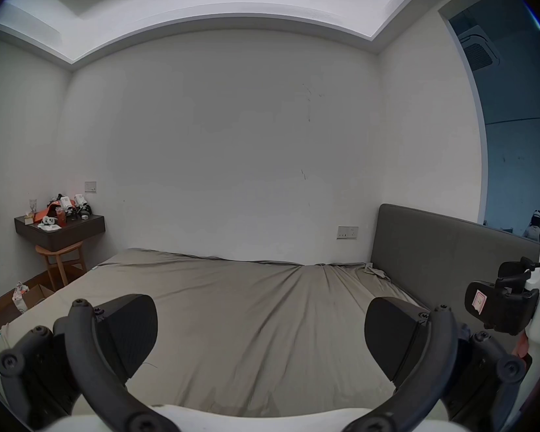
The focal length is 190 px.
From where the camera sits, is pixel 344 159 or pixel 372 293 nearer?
pixel 372 293

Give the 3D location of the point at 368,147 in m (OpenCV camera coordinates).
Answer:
(0.759, -0.517, 1.237)

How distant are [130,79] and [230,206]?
1.415 m

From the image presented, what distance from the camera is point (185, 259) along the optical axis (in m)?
1.222

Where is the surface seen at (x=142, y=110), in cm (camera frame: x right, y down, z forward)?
(-97.3, -80.7, 105.3)

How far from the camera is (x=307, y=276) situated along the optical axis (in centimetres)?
117.5

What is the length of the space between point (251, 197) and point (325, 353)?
1001 millimetres

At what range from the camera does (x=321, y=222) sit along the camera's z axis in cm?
132.1

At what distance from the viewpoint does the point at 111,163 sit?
3.622ft

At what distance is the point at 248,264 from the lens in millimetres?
1284

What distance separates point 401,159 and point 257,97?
112.7 centimetres

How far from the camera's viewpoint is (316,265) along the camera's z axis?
136.1cm

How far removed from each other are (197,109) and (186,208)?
0.714 metres

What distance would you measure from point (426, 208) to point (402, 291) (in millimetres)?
536

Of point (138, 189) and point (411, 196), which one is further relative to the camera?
point (138, 189)

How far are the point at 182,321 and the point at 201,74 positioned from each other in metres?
1.543

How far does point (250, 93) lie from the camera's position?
1.111 m

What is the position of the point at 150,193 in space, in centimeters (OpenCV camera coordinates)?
(-88.2, -15.8, 118.6)

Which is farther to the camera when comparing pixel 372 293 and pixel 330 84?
pixel 330 84

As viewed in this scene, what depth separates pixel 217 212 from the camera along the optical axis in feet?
4.106

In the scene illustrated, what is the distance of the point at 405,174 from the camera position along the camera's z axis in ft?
3.494
